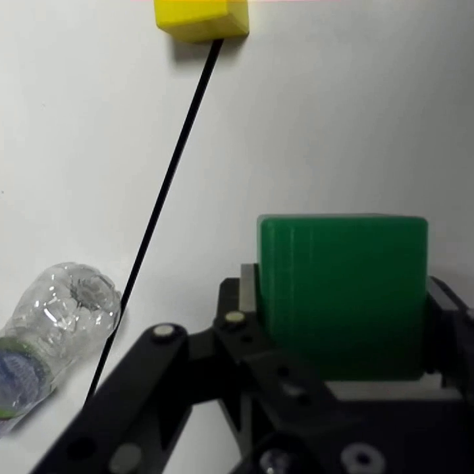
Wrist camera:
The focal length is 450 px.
Suppose the yellow cube near (197,20) was accidentally set down in the green block near (341,262)'s spot. To return it, should it go right or left in this view?
Options: left | right
left
Which way, right or left, should the view swing so the shot moves off the yellow cube near (197,20) and onto the green block near (341,262)?
Options: left | right
right
